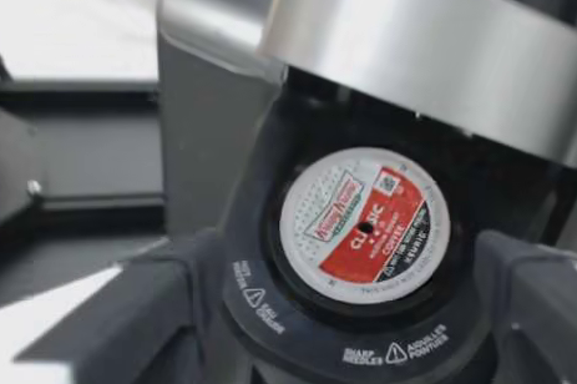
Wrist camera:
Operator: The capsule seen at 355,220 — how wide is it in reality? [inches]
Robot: 2.0 inches
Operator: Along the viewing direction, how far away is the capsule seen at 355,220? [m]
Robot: 0.236 metres
